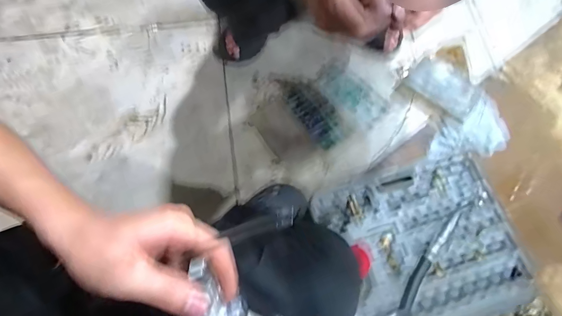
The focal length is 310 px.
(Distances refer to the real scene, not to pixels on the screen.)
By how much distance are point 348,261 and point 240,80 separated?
68.0 cm

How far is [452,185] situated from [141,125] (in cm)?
83.2

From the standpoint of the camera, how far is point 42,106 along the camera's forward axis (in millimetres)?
840

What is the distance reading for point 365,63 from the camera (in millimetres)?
906

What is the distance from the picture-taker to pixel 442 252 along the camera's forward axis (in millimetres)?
737

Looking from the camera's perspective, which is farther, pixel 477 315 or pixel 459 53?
pixel 459 53

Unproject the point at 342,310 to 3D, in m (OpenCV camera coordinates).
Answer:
(0.060, 0.148, 0.300)

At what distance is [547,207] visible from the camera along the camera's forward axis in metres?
0.81

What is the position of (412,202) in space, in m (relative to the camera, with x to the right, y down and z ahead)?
(0.323, 0.110, 0.757)

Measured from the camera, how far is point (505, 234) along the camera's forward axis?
0.75m

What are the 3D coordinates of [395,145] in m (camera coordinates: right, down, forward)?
(0.314, -0.034, 0.844)

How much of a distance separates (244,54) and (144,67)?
0.946ft

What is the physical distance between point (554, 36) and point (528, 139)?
393 millimetres

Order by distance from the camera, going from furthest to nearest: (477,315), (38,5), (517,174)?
1. (38,5)
2. (517,174)
3. (477,315)

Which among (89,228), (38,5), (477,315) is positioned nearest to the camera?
(89,228)

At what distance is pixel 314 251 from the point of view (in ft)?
1.05

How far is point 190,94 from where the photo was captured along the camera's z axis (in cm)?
86.8

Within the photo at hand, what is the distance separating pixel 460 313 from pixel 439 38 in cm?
74.7

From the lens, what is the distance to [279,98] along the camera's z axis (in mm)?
868

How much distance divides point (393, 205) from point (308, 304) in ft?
1.71

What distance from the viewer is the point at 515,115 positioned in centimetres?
90.9

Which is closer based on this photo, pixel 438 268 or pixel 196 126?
pixel 438 268

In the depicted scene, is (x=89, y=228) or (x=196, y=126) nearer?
(x=89, y=228)
